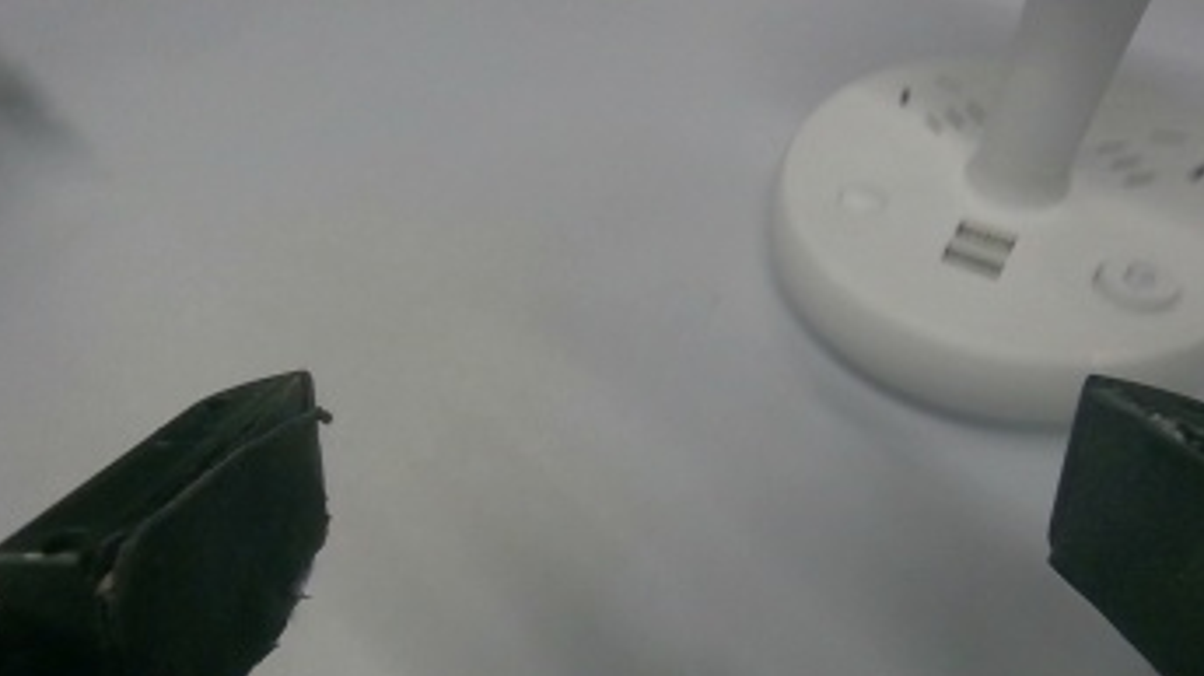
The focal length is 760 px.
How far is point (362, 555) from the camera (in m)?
0.18
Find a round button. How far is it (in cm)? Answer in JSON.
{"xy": [1135, 285], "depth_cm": 16.6}
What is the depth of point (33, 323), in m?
0.24
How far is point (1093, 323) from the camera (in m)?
0.16
